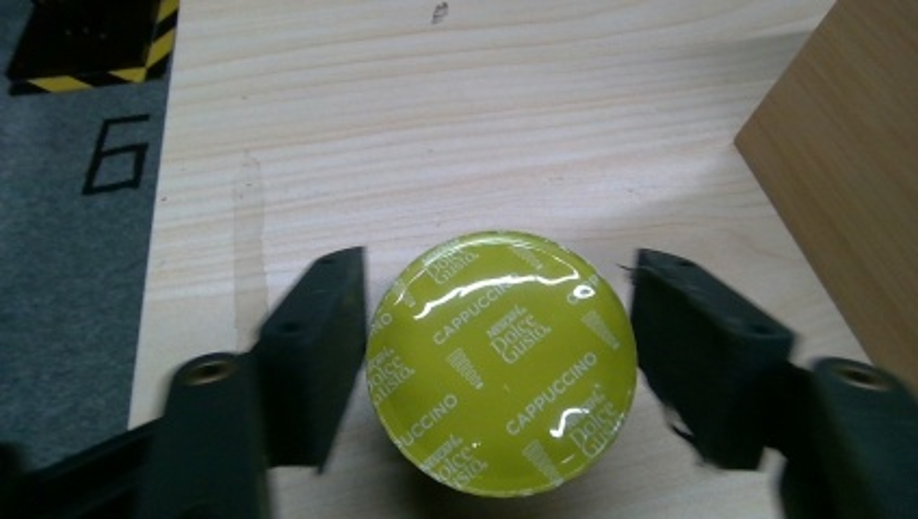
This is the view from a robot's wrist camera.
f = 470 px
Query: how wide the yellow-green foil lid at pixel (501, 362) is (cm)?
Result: Roughly 4.7 cm.
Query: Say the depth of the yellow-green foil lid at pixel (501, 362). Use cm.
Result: Looks like 8.1 cm.
